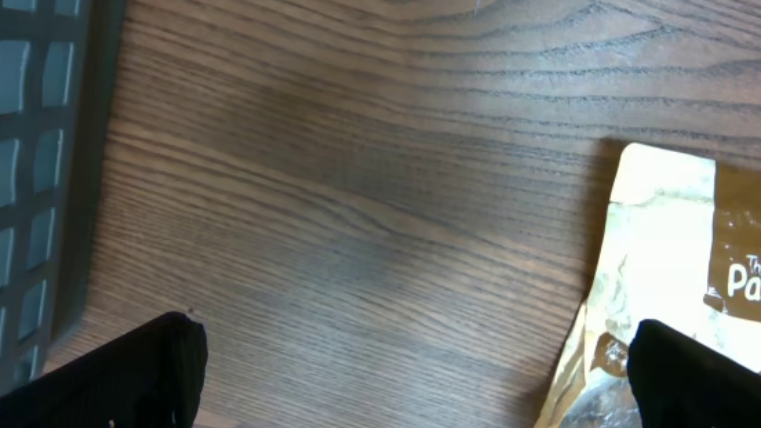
Operator: Is the Pantree pouch seen at (x=721, y=263) left or right of the gripper, and by how much?
Robot: Right 133 mm
Operator: What is the projected distance from the fingertips to the Pantree pouch seen at (x=721, y=263) along the approach direction?
Robot: 85 mm
